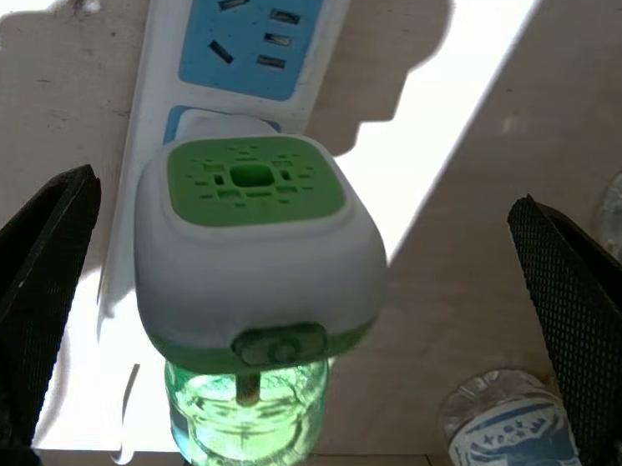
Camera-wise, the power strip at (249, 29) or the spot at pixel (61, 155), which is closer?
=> The closer one is the power strip at (249, 29).
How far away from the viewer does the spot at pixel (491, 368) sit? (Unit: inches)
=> The depth is 12.7 in.
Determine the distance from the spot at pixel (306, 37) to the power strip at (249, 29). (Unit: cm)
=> Around 1.7 cm.
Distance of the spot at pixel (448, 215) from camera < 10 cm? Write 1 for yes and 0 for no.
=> 0
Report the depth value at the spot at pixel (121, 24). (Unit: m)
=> That's 0.164 m.
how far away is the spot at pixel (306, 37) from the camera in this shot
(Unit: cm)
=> The spot at pixel (306, 37) sits about 15.5 cm away.
